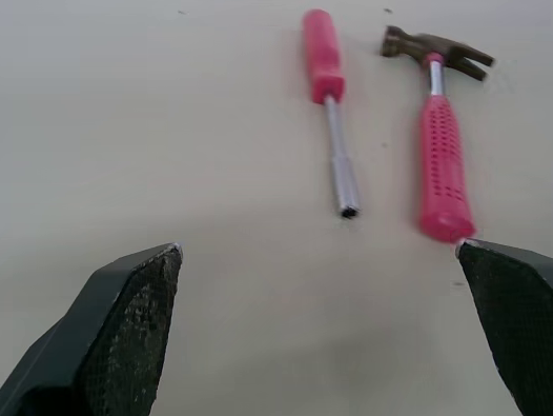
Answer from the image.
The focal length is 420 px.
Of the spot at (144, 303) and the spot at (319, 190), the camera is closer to the spot at (144, 303).
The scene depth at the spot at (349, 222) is 0.174 m.
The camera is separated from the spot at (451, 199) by 0.170 m.
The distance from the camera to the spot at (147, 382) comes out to 0.078 m.
